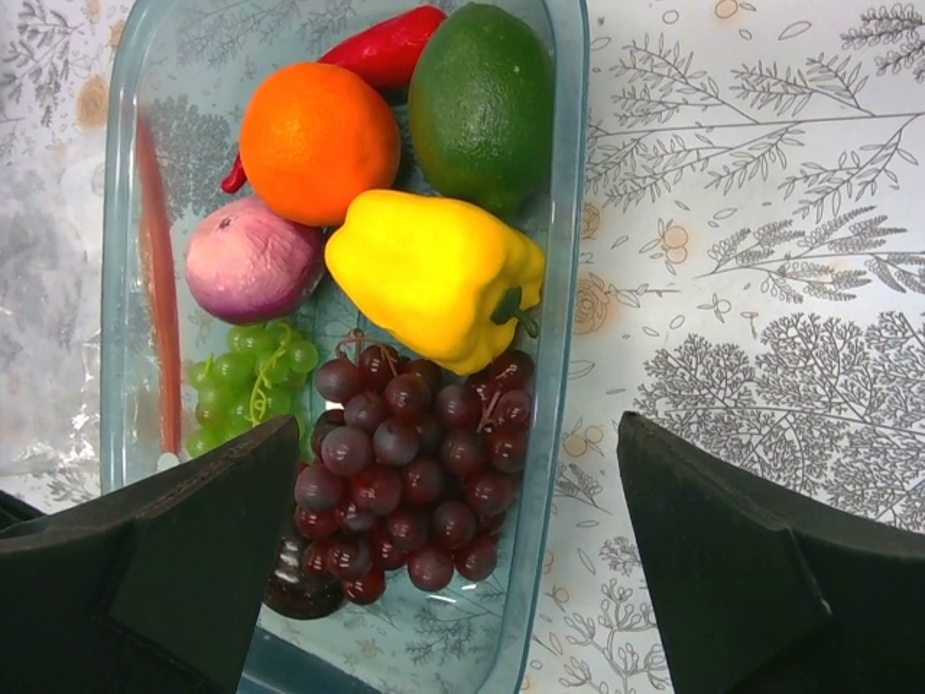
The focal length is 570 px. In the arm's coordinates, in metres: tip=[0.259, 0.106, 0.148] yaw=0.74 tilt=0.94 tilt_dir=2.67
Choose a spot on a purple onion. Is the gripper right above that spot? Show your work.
Purple onion: at (255, 263)
Spot straight below the gripper: (534, 404)
Error right in the picture ≈ -0.146 m
Error up in the picture ≈ 0.061 m
Picture right, in the arm's axes = (cos(yaw), sin(yaw)) = (cos(0.74), sin(0.74)) = (0.738, 0.674)
Picture up, in the arm's axes = (-sin(yaw), cos(yaw)) = (-0.674, 0.738)
Move = error right · picture right + error up · picture up = -0.146 · (0.738, 0.674) + 0.061 · (-0.674, 0.738) = (-0.149, -0.053) m
New position = tip + move = (0.259, 0.106) + (-0.149, -0.053) = (0.110, 0.053) m
Length of the move = √((-0.149)² + (-0.053)²) = 0.158 m
Lined up (within 0.02 m)? 0.158 ≥ 0.02, so no
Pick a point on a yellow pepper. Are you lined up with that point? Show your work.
Yellow pepper: at (438, 273)
Spot straight below the gripper: (534, 404)
Error right in the picture ≈ -0.040 m
Error up in the picture ≈ 0.049 m
Picture right, in the arm's axes = (cos(yaw), sin(yaw)) = (cos(0.74), sin(0.74)) = (0.738, 0.674)
Picture up, in the arm's axes = (-sin(yaw), cos(yaw)) = (-0.674, 0.738)
Move = error right · picture right + error up · picture up = -0.040 · (0.738, 0.674) + 0.049 · (-0.674, 0.738) = (-0.063, 0.009) m
New position = tip + move = (0.259, 0.106) + (-0.063, 0.009) = (0.196, 0.115) m
Length of the move = √((-0.063)² + 0.009²) = 0.064 m
Lined up (within 0.02 m)? 0.064 ≥ 0.02, so no
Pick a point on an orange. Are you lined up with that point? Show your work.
Orange: at (320, 130)
Spot straight below the gripper: (534, 404)
Error right in the picture ≈ -0.099 m
Error up in the picture ≈ 0.114 m
Picture right, in the arm's axes = (cos(yaw), sin(yaw)) = (cos(0.74), sin(0.74)) = (0.738, 0.674)
Picture up, in the arm's axes = (-sin(yaw), cos(yaw)) = (-0.674, 0.738)
Move = error right · picture right + error up · picture up = -0.099 · (0.738, 0.674) + 0.114 · (-0.674, 0.738) = (-0.150, 0.017) m
New position = tip + move = (0.259, 0.106) + (-0.150, 0.017) = (0.109, 0.123) m
Length of the move = √((-0.150)² + 0.017²) = 0.151 m
Lined up (within 0.02 m)? 0.151 ≥ 0.02, so no
